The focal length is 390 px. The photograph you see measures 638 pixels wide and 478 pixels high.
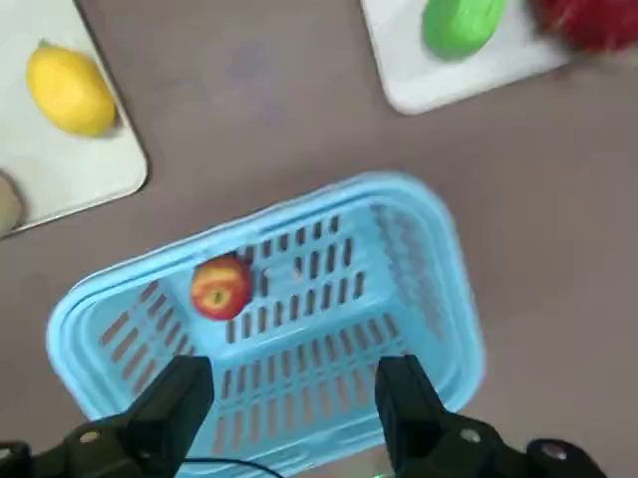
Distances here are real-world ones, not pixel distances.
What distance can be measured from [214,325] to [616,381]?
0.606 m

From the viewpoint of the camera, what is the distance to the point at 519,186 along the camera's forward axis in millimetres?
472

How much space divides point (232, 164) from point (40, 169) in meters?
0.206

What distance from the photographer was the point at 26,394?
49.7 cm

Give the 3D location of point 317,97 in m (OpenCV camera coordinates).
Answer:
(-0.005, -0.159, 0.420)

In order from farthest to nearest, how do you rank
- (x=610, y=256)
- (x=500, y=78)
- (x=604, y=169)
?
1. (x=610, y=256)
2. (x=604, y=169)
3. (x=500, y=78)

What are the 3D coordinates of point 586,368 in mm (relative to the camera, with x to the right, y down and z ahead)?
(396, 189, 572)

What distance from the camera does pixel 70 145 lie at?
409 mm

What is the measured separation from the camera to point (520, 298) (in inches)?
20.56

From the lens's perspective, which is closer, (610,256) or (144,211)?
(144,211)

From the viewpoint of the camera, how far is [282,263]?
0.474m

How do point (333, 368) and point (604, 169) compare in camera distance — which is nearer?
point (333, 368)

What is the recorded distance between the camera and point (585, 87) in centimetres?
44.2

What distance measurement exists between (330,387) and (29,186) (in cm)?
39.3

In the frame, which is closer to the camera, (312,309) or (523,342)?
(312,309)

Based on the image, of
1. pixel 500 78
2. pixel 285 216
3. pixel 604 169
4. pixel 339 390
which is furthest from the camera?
pixel 604 169

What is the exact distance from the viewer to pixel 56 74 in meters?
0.338

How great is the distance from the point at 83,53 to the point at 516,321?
0.610 meters

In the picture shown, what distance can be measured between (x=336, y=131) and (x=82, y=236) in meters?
0.316

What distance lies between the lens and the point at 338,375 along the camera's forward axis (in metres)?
0.418

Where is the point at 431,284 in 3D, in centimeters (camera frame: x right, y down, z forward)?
(9.5, 3.6, 33.6)

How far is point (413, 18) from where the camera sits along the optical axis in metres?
0.402

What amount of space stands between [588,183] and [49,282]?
670mm
